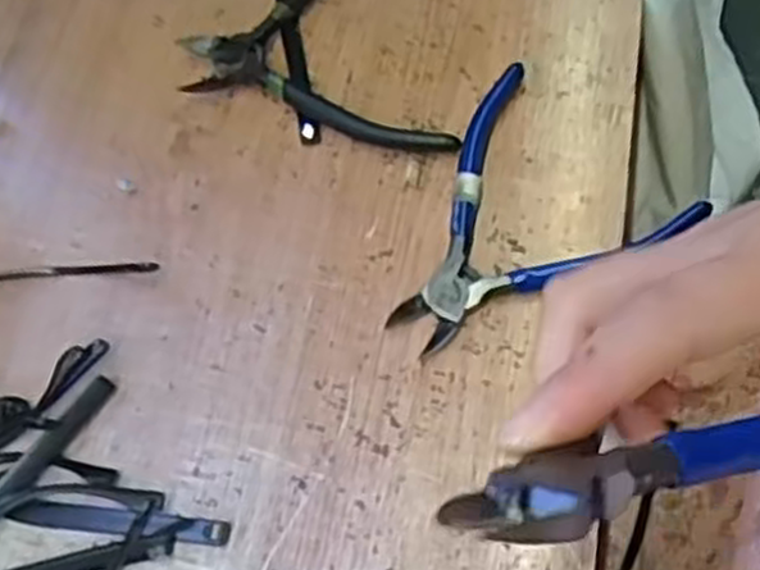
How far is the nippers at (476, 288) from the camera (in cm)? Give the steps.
Opposite edges: (386, 327), (714, 206)
True size ≈ 13.5 cm
Apparent size = √((714 − 386)² + (327 − 206)²) = 350 px
Focal length ≈ 990 px
Depth = focal length × true size / apparent size = 990 × 13.5 / 350 = 38.2 cm
